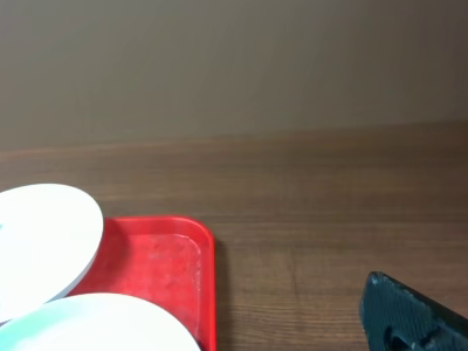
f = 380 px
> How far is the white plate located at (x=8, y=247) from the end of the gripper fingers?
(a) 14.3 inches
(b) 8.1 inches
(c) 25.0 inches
a
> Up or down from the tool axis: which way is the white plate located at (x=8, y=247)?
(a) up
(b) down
b
